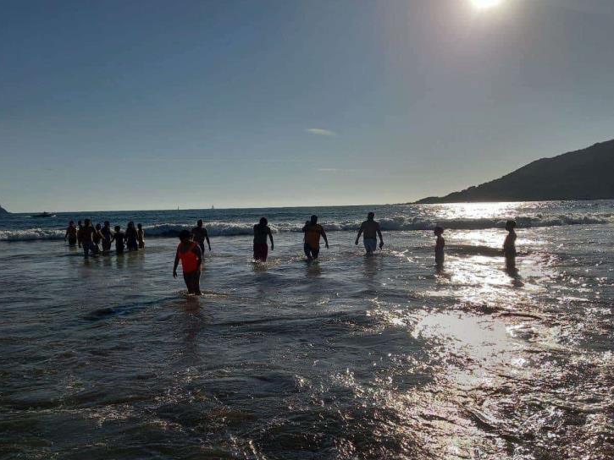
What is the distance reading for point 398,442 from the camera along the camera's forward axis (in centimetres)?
384

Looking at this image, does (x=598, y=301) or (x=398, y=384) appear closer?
(x=398, y=384)

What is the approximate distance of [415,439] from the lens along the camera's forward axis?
390 centimetres

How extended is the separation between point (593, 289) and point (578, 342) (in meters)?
5.34

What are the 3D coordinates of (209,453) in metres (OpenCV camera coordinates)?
(-0.79, 1.80, 3.60)

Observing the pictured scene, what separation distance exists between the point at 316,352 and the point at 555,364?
9.71 feet

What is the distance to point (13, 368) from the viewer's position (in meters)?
5.63

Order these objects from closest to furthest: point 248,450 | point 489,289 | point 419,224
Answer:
point 248,450, point 489,289, point 419,224

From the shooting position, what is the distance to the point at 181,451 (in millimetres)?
3626

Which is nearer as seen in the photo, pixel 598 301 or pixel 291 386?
pixel 291 386

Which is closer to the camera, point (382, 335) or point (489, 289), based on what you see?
point (382, 335)

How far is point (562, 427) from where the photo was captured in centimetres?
417

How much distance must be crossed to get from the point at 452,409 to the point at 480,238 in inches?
1121

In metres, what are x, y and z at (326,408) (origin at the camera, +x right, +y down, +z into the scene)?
(0.18, 1.76, 4.48)

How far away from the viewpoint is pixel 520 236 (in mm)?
32481

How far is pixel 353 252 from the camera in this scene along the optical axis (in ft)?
72.0

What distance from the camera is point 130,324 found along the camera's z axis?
8081mm

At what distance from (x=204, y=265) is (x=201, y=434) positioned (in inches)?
571

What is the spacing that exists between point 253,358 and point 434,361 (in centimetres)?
234

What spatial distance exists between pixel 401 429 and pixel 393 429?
0.07m

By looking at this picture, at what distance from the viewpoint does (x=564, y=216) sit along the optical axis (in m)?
49.0

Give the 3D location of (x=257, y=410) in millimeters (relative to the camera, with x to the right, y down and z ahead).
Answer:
(-486, 1769, 4416)

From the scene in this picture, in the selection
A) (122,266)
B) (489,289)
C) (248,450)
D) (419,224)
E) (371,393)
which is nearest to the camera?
(248,450)
